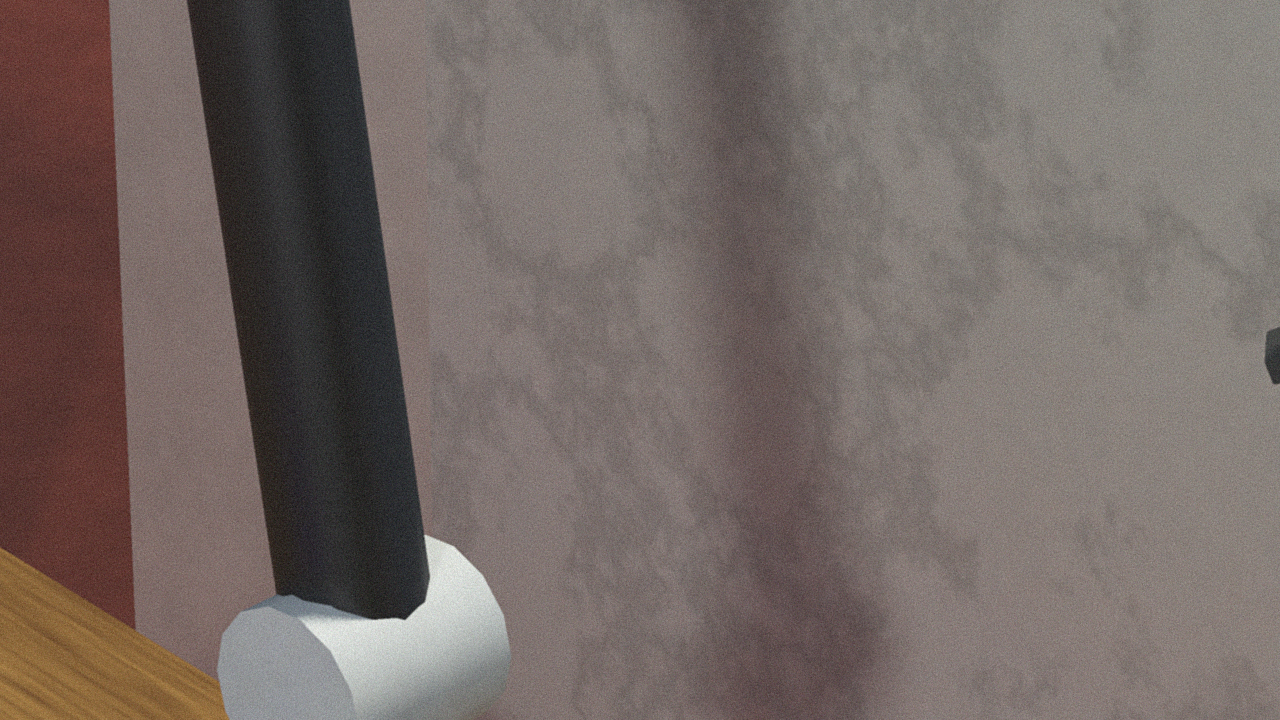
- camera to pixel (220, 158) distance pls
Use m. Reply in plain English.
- The depth of pixel (220, 158) is 1.30 meters.
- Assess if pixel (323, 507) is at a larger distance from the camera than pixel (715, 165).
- No
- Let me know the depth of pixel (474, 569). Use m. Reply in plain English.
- The distance between the lens and pixel (474, 569) is 1.36 meters.
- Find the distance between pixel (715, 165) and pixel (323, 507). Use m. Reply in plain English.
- Straight-line distance, pixel (715, 165) to pixel (323, 507): 0.49 meters.
